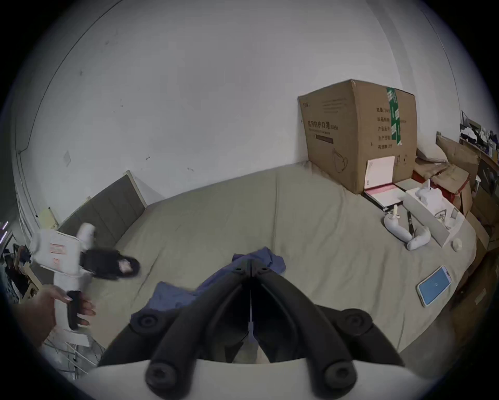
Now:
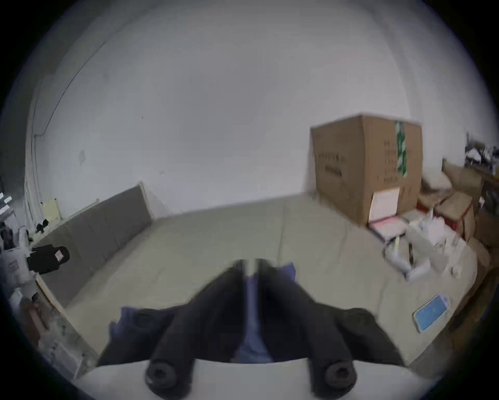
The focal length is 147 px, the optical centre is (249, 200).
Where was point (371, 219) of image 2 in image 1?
[367, 186]
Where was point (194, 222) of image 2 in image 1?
[186, 204]
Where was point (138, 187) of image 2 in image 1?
[126, 177]
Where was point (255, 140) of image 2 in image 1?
[240, 113]
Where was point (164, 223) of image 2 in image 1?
[156, 209]
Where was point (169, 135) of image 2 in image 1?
[151, 119]
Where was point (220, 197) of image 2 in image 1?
[209, 175]
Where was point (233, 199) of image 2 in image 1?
[223, 175]
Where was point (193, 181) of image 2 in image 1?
[181, 162]
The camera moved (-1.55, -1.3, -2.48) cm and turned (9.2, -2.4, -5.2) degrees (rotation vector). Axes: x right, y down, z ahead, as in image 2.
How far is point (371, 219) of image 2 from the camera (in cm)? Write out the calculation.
Match in image 1: (367, 186)
Lens distortion: too large to triangulate
Depth ≈ 54.8 cm
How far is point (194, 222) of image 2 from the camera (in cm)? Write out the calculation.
Match in image 1: (186, 204)
Lens distortion: small
With the camera's turn undone = (186, 204) rotated by (-9.2, 2.4, 5.2) degrees = (191, 222)
Parallax in x = 191 - 194 = -3 px, too small to triangulate
Depth ≈ 99.0 cm
